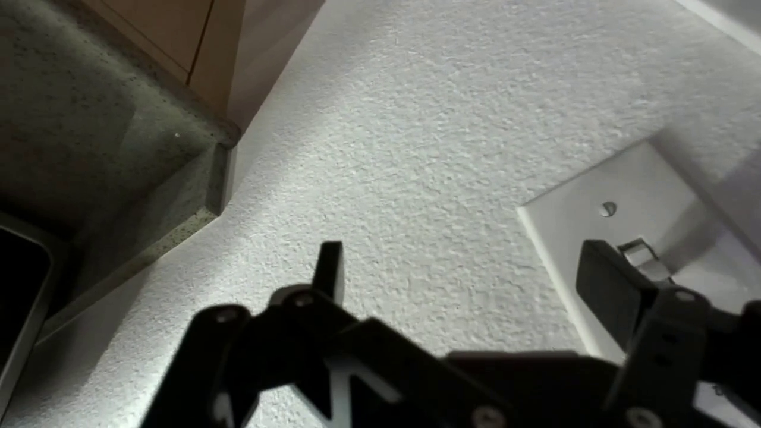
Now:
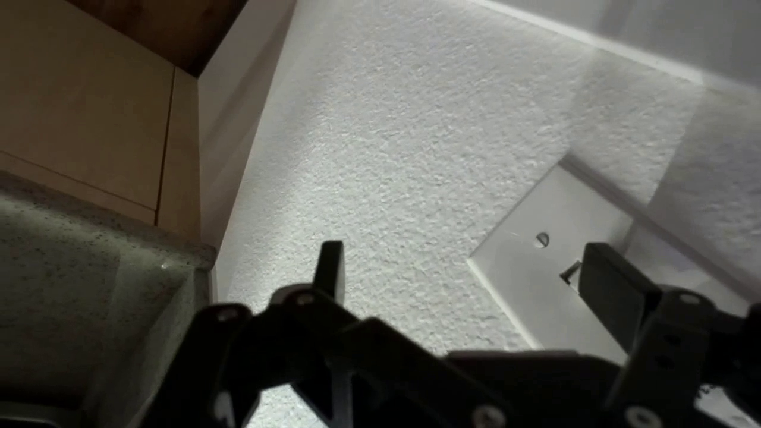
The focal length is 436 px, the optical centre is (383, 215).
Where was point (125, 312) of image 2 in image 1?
[138, 163]
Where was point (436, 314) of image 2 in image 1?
[470, 250]
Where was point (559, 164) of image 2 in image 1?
[647, 141]
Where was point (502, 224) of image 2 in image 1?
[567, 183]
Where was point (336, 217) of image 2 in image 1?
[382, 132]
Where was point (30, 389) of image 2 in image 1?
[27, 209]
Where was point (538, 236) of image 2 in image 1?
[605, 205]
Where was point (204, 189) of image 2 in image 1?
[239, 68]
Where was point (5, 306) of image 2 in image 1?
[22, 119]
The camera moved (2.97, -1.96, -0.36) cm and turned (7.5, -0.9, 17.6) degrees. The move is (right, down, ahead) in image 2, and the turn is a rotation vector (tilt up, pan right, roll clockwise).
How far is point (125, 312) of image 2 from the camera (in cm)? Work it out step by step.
Same point in image 1: (138, 163)
Lens distortion: small
Without the rotation = (138, 163) rotated by (-7.5, 0.9, -17.6) degrees = (150, 295)
Parallax in x = 150 − 125 = 25 px
Pixels from centre = 150 − 383 = -233 px
Depth = (focal length × move right − pixels from centre × move ahead) ÷ parallax = (436 × 2.97 − (-233) × (-0.36)) ÷ 25 = (1294.92 − 83.88) ÷ 25 = 1211.04 ÷ 25 = 48.4 cm
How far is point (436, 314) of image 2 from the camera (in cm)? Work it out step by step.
Same point in image 1: (470, 250)
Lens distortion: small
Without the rotation = (470, 250) rotated by (-7.5, 0.9, -17.6) degrees = (494, 278)
Parallax in x = 494 − 436 = 58 px
Pixels from centre = 494 − 383 = 111 px
Depth = (focal length × move right − pixels from centre × move ahead) ÷ parallax = (436 × 2.97 − 111 × (-0.36)) ÷ 58 = (1294.92 − (-39.96)) ÷ 58 = 1334.88 ÷ 58 = 23.0 cm
